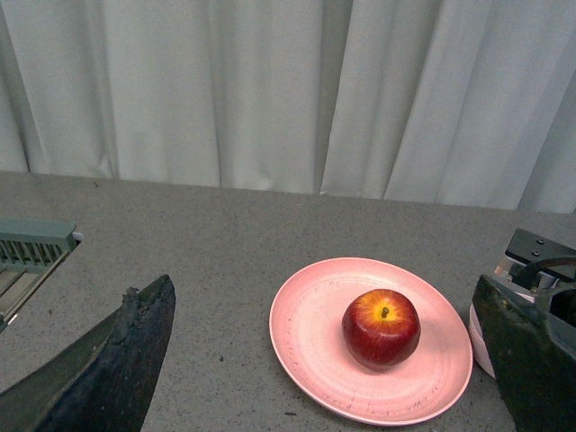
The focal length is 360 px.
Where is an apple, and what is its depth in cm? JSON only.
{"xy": [381, 321], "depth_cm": 35.8}
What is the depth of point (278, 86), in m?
0.608
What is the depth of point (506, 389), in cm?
8.7
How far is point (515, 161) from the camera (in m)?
0.653
